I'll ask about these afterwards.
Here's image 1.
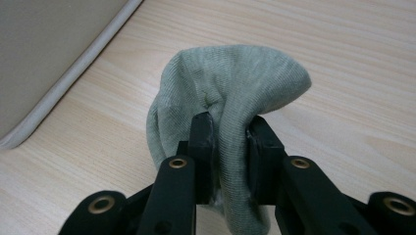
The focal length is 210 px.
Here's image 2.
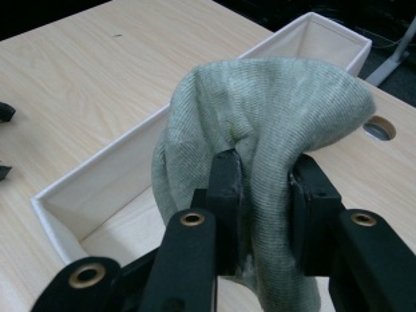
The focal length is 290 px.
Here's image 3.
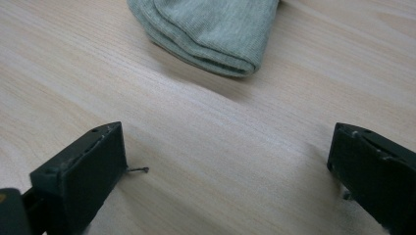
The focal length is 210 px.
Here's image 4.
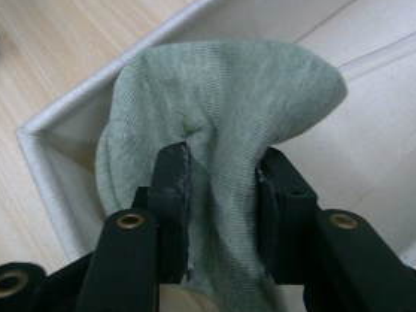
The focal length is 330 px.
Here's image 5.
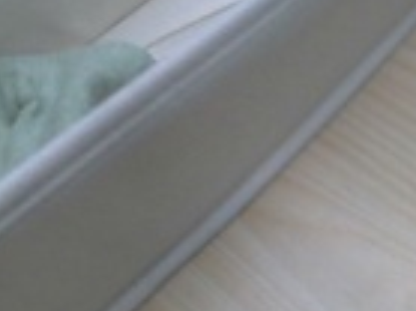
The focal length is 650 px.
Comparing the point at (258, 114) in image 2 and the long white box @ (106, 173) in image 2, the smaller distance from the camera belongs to the point at (258, 114) in image 2.
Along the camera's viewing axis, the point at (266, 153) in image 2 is 8.9 cm out.
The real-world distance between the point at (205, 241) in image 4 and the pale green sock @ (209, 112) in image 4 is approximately 3.9 cm.
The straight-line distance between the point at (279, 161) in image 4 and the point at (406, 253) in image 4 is 4.1 cm.
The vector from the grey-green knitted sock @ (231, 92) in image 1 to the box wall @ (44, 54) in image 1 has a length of 15.3 cm.
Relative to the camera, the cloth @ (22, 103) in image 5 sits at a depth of 23.5 cm.
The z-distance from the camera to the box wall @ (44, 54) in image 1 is 16.0 cm.
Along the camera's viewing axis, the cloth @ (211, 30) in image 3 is 10.7 cm out.
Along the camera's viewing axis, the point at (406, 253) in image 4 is 9.0 cm out.
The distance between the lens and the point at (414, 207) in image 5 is 27.2 cm.
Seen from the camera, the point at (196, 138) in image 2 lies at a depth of 10.2 cm.
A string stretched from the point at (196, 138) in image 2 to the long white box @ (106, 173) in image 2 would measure 18.6 cm.
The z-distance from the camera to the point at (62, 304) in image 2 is 5.4 cm.
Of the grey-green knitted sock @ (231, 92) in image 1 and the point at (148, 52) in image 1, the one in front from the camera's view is the grey-green knitted sock @ (231, 92) in image 1.
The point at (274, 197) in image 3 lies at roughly 9.3 cm from the camera.
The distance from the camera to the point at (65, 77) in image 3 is 11.8 cm.
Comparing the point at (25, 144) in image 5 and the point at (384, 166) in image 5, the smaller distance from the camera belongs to the point at (25, 144) in image 5.
